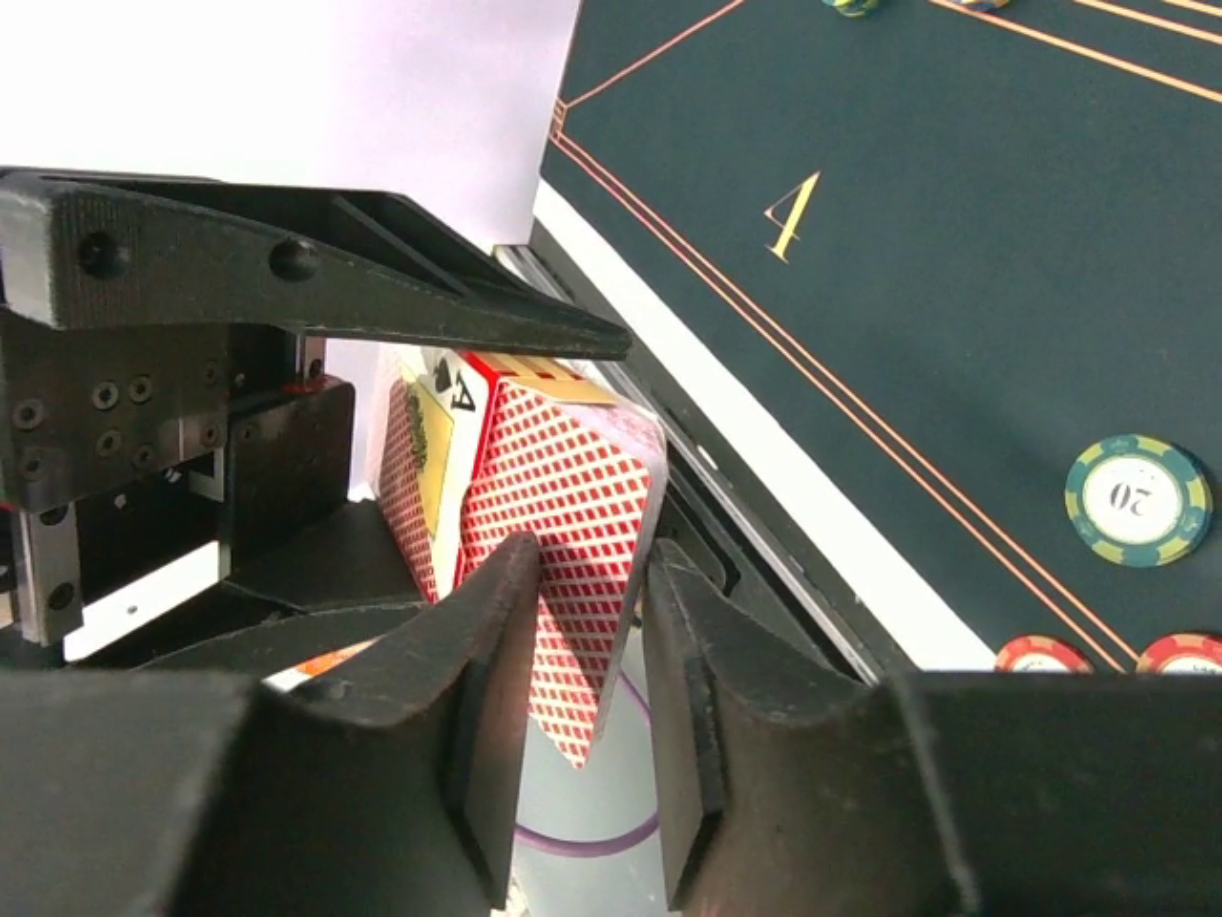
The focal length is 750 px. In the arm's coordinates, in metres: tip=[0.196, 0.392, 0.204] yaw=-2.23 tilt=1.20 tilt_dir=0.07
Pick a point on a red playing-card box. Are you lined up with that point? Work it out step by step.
Red playing-card box: at (493, 444)
Spot straight below the gripper: (592, 550)
Offset right in the picture ≈ -0.020 m
Offset up in the picture ≈ 0.020 m
Picture right, in the arm's axes = (cos(yaw), sin(yaw)) = (cos(-2.23), sin(-2.23)) = (-0.612, -0.790)
Picture up, in the arm's axes = (-sin(yaw), cos(yaw)) = (0.790, -0.612)
Move = offset right × picture right + offset up × picture up = -0.020 × (-0.612, -0.790) + 0.020 × (0.790, -0.612) = (0.028, 0.004) m
Target = tip + move = (0.196, 0.392) + (0.028, 0.004) = (0.224, 0.396) m
Length of the move = √(0.028² + 0.004²) = 0.028 m
Lined up (within 0.02 m)? 0.028 ≥ 0.02, so no
